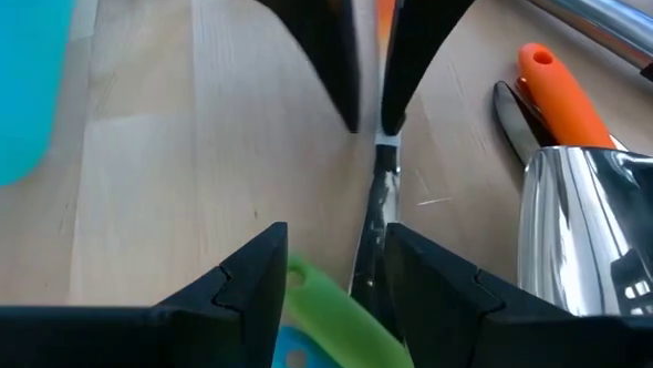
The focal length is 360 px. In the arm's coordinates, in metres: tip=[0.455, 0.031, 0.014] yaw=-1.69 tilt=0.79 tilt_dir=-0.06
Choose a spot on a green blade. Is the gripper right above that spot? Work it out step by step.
Green blade: pixel (332, 309)
Spot straight below the gripper: (334, 252)
Gap right in the image: about -0.002 m
Gap up in the image: about -0.020 m
Image right, in the arm's axes = (cos(yaw), sin(yaw)) = (cos(-1.69), sin(-1.69)) = (-0.119, -0.993)
Image up, in the arm's axes = (-sin(yaw), cos(yaw)) = (0.993, -0.119)
Move = gap right * image right + gap up * image up = -0.002 * (-0.119, -0.993) + (-0.020) * (0.993, -0.119) = (-0.020, 0.004) m
Goal = tip + move = (0.455, 0.031) + (-0.020, 0.004) = (0.435, 0.035) m
Distance to move = sqrt((-0.020)^2 + 0.004^2) = 0.02040 m
Lined up (within 0.02 m)? 0.02040 >= 0.02, so no
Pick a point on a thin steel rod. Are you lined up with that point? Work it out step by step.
Thin steel rod: pixel (375, 210)
Spot straight below the gripper: (334, 252)
Gap right in the image: about 0.015 m
Gap up in the image: about 0.014 m
Image right, in the arm's axes = (cos(yaw), sin(yaw)) = (cos(-1.69), sin(-1.69)) = (-0.119, -0.993)
Image up, in the arm's axes = (-sin(yaw), cos(yaw)) = (0.993, -0.119)
Move = gap right * image right + gap up * image up = 0.015 * (-0.119, -0.993) + 0.014 * (0.993, -0.119) = (0.012, -0.017) m
Goal = tip + move = (0.455, 0.031) + (0.012, -0.017) = (0.467, 0.014) m
Distance to move = sqrt(0.012^2 + (-0.017)^2) = 0.021 m
Lined up (within 0.02 m)? 0.021 >= 0.02, so no
